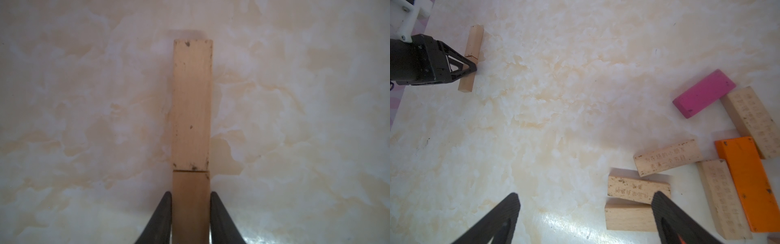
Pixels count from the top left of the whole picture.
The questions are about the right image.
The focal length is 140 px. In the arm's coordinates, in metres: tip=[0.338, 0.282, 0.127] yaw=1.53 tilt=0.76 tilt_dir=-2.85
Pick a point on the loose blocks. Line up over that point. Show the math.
Loose blocks: at (666, 156)
Going straight down, the gripper lands at: (606, 178)
Error right in the picture ≈ 0.078 m
Error up in the picture ≈ 0.029 m
Picture right, in the arm's axes = (cos(yaw), sin(yaw)) = (cos(1.53), sin(1.53)) = (0.041, 0.999)
Picture up, in the arm's axes = (-sin(yaw), cos(yaw)) = (-0.999, 0.041)
Move = error right × picture right + error up × picture up = 0.078 × (0.041, 0.999) + 0.029 × (-0.999, 0.041) = (-0.026, 0.079) m
Target = tip + move = (0.338, 0.282) + (-0.026, 0.079) = (0.312, 0.361) m
Length of the move = √((-0.026)² + 0.079²) = 0.083 m
Lined up before the move (within 0.02 m)? 0.083 ≥ 0.02, so no
